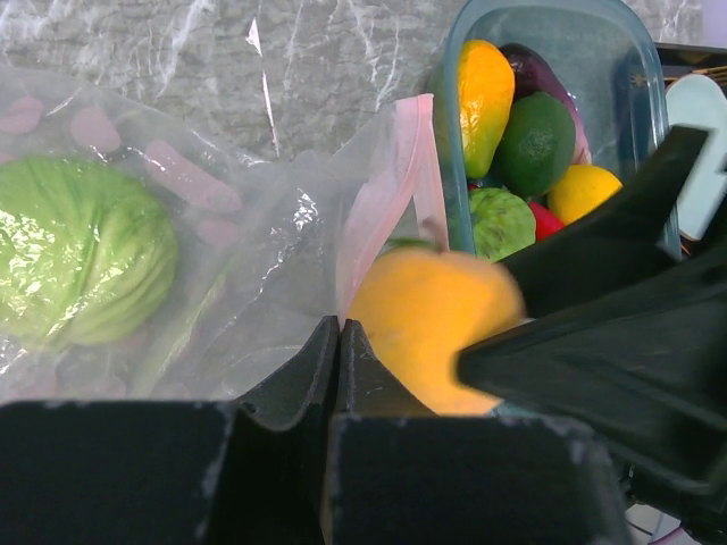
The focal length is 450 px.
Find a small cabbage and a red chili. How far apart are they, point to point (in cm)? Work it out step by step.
Small cabbage: at (89, 252), depth ~ 23.1 cm
Red chili: at (546, 221), depth ~ 39.2 cm
Gap in the image plane ~ 30.9 cm
Depth gap = 39.2 - 23.1 = 16.1 cm
Total distance = sqrt(gap in the image plane**2 + depth gap**2) = sqrt(30.9**2 + 16.1**2) = 34.8 cm
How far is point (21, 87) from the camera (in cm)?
25.7
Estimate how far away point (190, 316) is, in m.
0.302
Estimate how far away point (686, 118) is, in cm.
53.6
